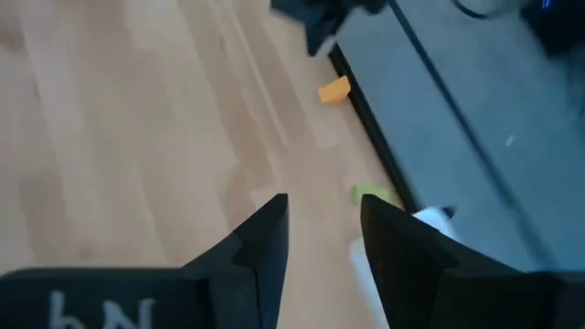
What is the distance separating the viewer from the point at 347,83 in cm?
51.2

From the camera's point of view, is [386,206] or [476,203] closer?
[386,206]

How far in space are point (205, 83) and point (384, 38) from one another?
1.47 meters

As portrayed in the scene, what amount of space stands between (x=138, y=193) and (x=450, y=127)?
1.60m

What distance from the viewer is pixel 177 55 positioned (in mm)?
488

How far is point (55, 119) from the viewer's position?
42.0 centimetres

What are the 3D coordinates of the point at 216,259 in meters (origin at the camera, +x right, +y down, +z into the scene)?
(-0.016, 0.020, 0.063)

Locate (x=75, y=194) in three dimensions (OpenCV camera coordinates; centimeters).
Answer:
(-27.3, 3.7, 36.9)

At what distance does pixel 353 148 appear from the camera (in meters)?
0.49

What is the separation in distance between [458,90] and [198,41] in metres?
1.63

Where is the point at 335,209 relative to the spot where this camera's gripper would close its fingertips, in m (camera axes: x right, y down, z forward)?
(0.052, 0.048, 0.333)

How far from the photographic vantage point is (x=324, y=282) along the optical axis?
1.311 ft

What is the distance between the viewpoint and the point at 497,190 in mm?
1517

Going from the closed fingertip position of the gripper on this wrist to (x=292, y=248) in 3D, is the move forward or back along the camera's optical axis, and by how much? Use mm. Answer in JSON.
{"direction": "forward", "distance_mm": 298}

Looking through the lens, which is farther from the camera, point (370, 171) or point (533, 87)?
point (533, 87)

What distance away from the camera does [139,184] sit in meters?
0.39

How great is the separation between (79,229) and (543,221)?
1965 mm

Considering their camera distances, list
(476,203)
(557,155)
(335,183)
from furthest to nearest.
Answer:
(557,155)
(476,203)
(335,183)

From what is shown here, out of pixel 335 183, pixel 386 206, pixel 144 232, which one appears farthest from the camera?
pixel 335 183

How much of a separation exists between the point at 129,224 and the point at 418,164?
52.14 inches

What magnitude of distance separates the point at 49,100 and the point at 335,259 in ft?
1.55

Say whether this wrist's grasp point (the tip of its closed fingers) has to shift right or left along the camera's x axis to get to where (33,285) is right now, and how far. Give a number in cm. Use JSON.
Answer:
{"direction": "left", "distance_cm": 4.1}

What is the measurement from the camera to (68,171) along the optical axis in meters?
0.38

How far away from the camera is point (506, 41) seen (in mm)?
1938

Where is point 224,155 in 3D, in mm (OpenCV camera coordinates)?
(-100, -13, 432)

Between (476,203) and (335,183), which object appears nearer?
(335,183)

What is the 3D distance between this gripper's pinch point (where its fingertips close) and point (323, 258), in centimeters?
32.4
